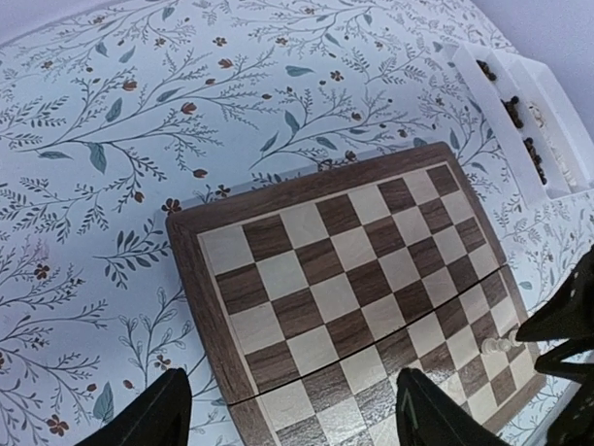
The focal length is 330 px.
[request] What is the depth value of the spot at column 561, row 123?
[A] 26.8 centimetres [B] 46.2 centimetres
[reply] [B] 46.2 centimetres
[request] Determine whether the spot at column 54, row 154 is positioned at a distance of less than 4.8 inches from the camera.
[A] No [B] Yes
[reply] [A] No
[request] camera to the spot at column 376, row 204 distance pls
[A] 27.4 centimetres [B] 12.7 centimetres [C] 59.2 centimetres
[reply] [A] 27.4 centimetres
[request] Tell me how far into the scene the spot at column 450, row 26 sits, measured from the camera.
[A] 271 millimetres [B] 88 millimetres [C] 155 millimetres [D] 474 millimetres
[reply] [D] 474 millimetres
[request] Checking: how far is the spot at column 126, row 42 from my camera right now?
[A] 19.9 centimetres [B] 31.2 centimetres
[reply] [B] 31.2 centimetres
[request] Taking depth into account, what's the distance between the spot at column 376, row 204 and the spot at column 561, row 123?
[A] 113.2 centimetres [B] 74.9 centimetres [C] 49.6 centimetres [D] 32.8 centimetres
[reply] [C] 49.6 centimetres
